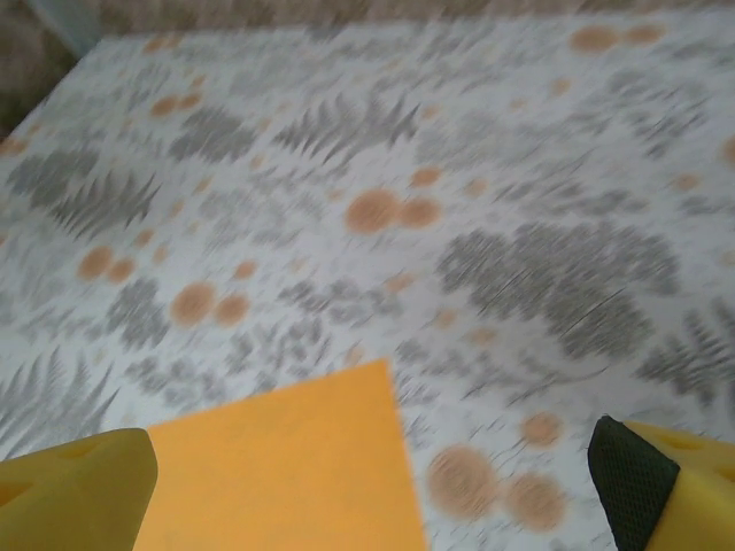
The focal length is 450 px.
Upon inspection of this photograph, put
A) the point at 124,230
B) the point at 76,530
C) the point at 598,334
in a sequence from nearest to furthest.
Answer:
1. the point at 76,530
2. the point at 598,334
3. the point at 124,230

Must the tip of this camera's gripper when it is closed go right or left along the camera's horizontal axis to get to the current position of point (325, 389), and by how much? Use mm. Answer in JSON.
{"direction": "left", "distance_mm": 33}

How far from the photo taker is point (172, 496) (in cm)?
30.2

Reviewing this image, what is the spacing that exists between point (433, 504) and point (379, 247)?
7.44 inches

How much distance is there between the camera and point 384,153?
1.362 feet

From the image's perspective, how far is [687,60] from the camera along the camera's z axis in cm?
37.0

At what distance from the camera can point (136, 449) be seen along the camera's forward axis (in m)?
0.087

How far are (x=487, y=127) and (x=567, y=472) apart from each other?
0.926 ft

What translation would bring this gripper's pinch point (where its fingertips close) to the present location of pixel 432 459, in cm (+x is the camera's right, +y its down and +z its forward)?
(3.6, 7.6, 17.6)

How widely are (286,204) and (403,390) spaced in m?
0.211

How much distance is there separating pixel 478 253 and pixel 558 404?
0.120m

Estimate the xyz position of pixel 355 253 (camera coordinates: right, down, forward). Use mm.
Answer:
(-13, -18, 366)

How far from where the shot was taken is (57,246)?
48.6cm

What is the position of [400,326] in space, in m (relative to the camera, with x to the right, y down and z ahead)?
(0.021, 0.037, 0.321)

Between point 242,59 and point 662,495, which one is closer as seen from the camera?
point 662,495

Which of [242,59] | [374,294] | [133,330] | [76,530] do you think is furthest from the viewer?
[242,59]

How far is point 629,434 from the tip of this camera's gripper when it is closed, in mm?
48

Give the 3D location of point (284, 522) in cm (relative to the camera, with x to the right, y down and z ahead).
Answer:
(-5.3, 15.3, 27.4)

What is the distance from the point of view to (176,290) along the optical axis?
401 millimetres

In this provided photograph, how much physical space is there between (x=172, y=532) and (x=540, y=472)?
0.772ft

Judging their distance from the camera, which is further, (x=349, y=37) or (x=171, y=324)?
(x=349, y=37)

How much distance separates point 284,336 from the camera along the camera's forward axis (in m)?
0.343

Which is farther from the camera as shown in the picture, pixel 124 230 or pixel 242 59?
pixel 242 59

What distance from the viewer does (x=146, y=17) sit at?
0.676 m

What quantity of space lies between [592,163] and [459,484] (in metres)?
0.255

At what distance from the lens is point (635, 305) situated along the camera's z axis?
0.281 metres

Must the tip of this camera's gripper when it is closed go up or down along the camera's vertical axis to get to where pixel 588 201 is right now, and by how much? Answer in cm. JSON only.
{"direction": "up", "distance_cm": 9.0}
